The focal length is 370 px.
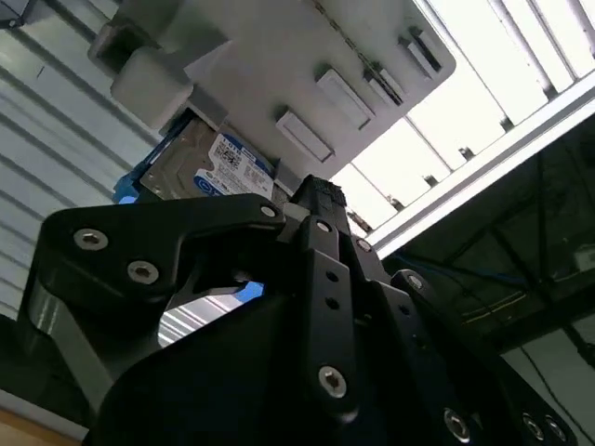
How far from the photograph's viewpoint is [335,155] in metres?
0.326

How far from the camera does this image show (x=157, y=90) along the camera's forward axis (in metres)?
0.173

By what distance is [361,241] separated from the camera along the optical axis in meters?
0.131

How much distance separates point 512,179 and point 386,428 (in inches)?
54.06

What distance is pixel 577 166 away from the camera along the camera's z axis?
3.946 feet

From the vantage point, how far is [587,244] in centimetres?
136.1

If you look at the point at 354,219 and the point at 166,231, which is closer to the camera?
the point at 166,231

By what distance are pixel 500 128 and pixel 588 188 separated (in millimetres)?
1221

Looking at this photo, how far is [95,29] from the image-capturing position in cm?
29.0

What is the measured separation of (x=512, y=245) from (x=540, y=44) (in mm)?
1238

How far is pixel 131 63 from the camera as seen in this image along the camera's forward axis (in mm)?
168

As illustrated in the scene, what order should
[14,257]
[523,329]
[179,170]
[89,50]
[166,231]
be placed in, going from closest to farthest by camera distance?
[166,231] → [179,170] → [89,50] → [14,257] → [523,329]

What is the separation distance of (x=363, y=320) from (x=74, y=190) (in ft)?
1.207

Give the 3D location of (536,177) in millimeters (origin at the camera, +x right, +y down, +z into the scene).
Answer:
(804, -148, 1218)

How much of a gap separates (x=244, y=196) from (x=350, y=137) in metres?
0.230

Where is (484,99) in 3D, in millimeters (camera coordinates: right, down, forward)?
(162, -104, 314)

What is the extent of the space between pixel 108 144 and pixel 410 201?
11.62 inches

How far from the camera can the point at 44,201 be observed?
0.377 m

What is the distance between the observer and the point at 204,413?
0.057 m

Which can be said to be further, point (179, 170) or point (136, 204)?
point (179, 170)

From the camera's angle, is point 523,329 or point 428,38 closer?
point 428,38

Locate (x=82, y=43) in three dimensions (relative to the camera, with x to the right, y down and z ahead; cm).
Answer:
(-17.3, -14.4, 29.5)

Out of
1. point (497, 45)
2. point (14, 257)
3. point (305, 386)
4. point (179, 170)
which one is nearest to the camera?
point (305, 386)
